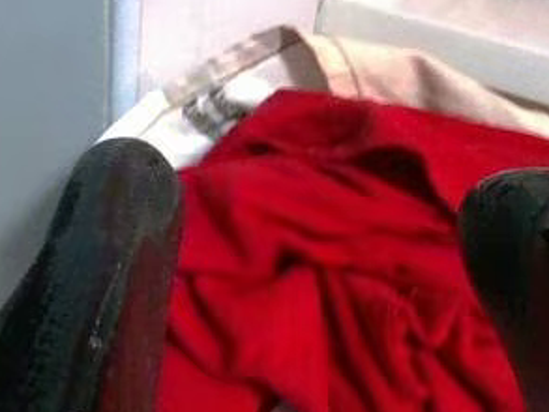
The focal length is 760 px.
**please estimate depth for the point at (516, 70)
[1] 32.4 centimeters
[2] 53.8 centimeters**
2

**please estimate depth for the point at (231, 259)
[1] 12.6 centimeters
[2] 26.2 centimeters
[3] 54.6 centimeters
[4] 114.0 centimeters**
2

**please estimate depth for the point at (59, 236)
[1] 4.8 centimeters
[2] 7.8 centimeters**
2

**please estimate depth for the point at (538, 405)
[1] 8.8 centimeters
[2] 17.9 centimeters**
1

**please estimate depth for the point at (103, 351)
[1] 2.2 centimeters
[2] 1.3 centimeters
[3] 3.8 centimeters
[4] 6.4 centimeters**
4

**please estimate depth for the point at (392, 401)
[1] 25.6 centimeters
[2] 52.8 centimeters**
1

